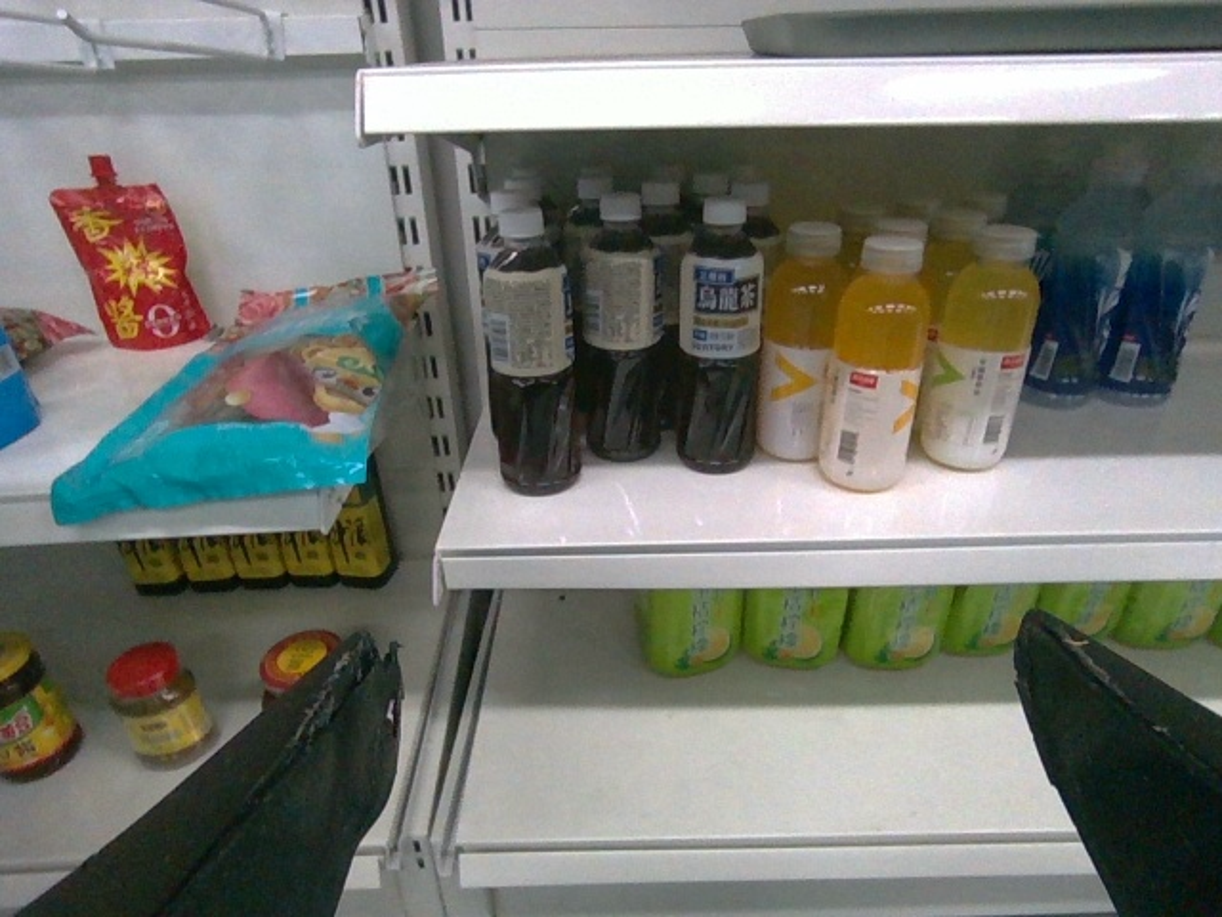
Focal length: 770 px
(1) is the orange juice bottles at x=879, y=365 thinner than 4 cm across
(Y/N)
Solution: N
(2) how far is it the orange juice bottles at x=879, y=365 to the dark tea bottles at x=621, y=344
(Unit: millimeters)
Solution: about 192 mm
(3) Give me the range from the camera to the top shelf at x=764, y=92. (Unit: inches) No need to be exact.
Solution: about 16 in
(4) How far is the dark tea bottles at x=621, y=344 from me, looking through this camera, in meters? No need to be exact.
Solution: about 0.60 m
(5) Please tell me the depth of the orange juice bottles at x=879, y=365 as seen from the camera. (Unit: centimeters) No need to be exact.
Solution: about 54 cm
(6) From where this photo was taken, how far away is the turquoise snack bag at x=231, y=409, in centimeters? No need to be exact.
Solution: about 53 cm
